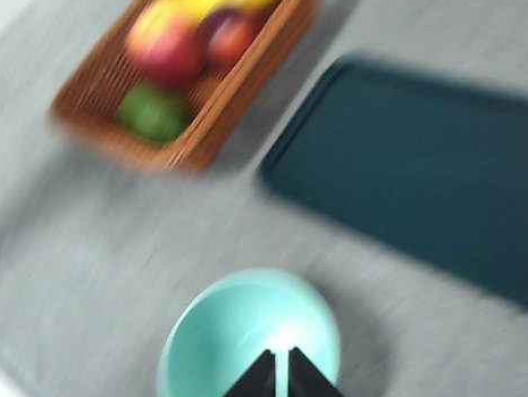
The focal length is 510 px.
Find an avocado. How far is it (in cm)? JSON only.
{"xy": [153, 112], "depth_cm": 47.6}
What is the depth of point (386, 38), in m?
0.487
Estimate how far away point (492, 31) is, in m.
0.449
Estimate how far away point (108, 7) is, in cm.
68.0
